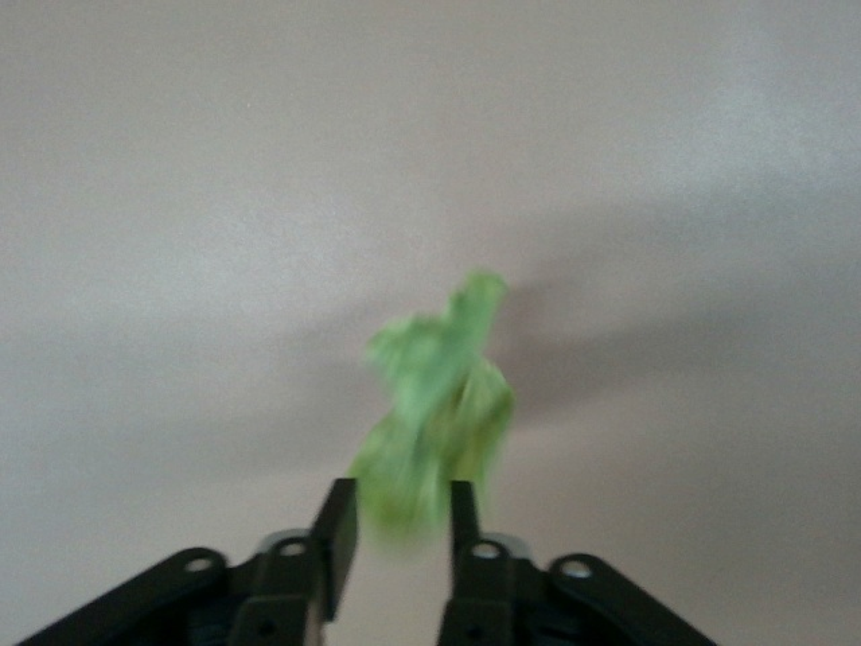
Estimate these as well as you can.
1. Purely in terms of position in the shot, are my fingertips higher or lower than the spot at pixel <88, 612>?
The fingertips are higher in the shot.
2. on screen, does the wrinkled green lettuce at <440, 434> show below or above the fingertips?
In the photo, the wrinkled green lettuce at <440, 434> is above the fingertips.
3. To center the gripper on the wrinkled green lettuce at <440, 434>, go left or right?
From what I can see, right.
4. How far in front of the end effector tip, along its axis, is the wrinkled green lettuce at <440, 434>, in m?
0.049 m or so.
